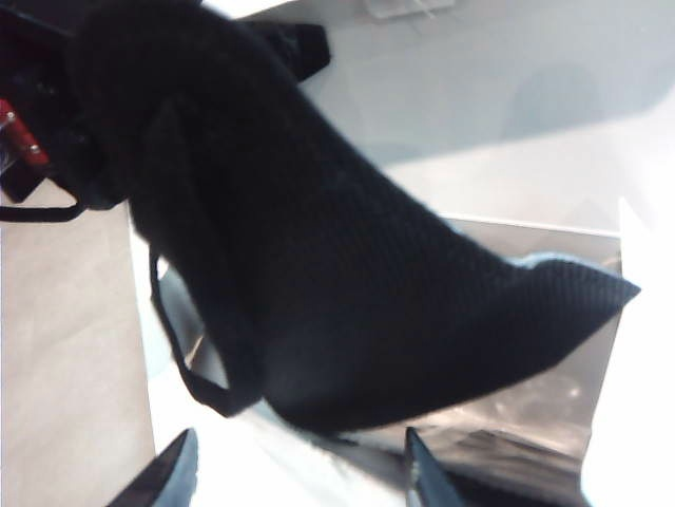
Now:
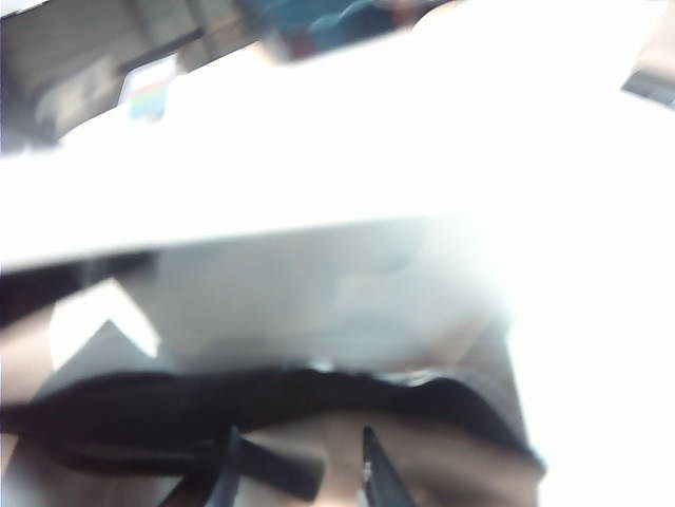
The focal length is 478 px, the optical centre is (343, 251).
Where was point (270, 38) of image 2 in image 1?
out of view
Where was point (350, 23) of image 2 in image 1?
out of view
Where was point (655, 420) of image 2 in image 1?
out of view
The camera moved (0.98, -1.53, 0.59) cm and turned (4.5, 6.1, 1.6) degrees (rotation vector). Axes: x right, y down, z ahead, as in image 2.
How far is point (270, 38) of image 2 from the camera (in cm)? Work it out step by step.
Match in image 1: out of view, so can't triangulate
Depth by eye: about 66.5 cm
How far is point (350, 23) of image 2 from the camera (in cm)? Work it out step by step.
Match in image 1: out of view, so can't triangulate
Depth by eye: about 57.2 cm
